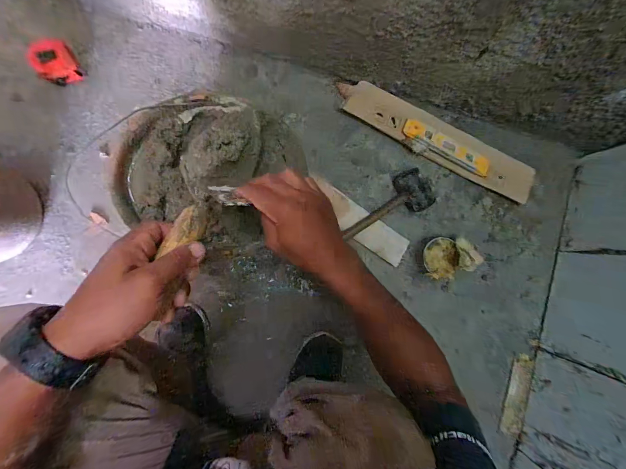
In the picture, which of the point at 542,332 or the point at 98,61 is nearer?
the point at 98,61

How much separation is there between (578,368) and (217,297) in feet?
2.500

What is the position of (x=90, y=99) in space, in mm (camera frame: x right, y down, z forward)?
(-453, -276, 606)

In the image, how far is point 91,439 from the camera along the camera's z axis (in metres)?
0.316

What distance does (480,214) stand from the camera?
715 millimetres

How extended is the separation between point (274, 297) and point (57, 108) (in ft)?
1.916

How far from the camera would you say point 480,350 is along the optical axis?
704 mm

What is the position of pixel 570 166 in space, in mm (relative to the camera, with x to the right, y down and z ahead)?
(605, -159, 697)

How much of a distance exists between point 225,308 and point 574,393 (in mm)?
745

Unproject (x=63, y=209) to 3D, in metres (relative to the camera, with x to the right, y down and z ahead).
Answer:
(-0.513, -0.052, 0.610)

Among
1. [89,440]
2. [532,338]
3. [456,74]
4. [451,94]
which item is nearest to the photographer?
[89,440]

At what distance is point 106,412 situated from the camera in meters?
0.319

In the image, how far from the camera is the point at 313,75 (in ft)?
2.123

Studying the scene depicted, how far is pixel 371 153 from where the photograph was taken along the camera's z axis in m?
0.685

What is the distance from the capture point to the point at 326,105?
66.2 centimetres

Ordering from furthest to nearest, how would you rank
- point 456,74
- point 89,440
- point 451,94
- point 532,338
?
point 532,338, point 451,94, point 456,74, point 89,440

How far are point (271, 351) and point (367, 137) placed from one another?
0.517m

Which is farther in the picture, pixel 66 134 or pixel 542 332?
pixel 542 332

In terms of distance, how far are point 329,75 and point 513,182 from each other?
1.622ft

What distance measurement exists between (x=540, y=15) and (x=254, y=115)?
42.0 centimetres

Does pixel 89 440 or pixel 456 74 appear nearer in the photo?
pixel 89 440

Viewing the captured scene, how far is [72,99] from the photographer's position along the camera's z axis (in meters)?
0.601

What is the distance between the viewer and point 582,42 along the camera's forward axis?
0.432 m
